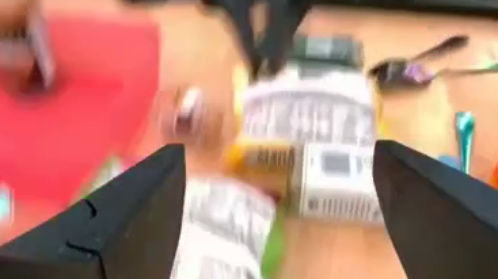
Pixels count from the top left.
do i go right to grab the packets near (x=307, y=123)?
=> yes
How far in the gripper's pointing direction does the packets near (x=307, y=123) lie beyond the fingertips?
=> around 22.5 centimetres
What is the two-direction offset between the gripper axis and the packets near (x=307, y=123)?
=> right by 4.7 centimetres, then down by 10.0 centimetres
